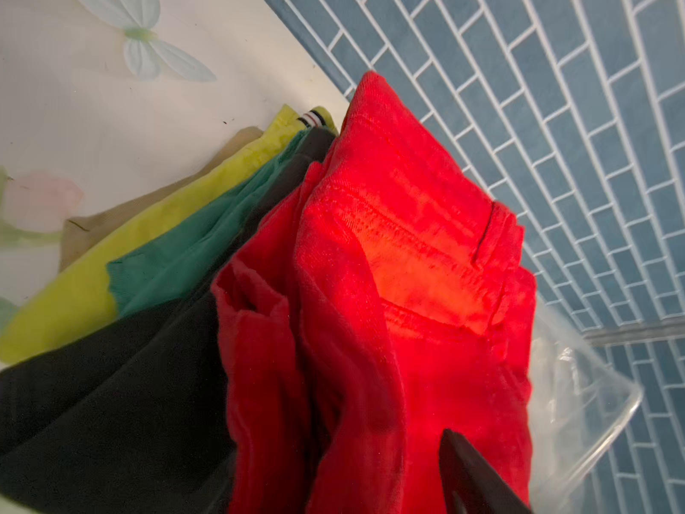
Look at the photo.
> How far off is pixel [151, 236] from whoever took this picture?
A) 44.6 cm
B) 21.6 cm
B) 21.6 cm
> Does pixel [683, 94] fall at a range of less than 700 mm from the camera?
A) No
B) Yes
B) Yes
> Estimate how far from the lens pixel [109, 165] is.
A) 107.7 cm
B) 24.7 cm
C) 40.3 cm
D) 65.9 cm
B) 24.7 cm
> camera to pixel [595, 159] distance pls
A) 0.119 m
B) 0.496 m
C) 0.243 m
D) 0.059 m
B) 0.496 m
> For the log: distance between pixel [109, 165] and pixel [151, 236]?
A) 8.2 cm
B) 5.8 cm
A) 8.2 cm
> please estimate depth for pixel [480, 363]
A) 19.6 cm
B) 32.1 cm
A) 19.6 cm
